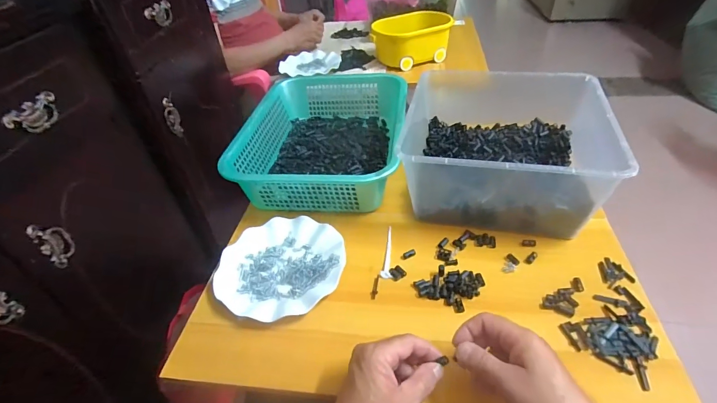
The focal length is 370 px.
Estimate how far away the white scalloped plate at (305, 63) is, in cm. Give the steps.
Edges: (278, 66), (341, 59)
Real size: about 20.0 cm
Size in pixels = sqrt((341 - 278)^2 + (66 - 59)^2) = 63 px
Depth = focal length * real size / size in pixels = 370 * 20.0 / 63 = 117.5 cm
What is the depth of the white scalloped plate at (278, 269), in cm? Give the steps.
Edges: (216, 269), (343, 269)
Real size: about 18.9 cm
Size in pixels = 343 - 216 = 127 px
Depth = focal length * real size / size in pixels = 370 * 18.9 / 127 = 55.1 cm
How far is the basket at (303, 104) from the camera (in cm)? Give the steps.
Edges: (217, 162), (399, 162)
Real size: about 36.1 cm
Size in pixels = 399 - 217 = 182 px
Depth = focal length * real size / size in pixels = 370 * 36.1 / 182 = 73.4 cm
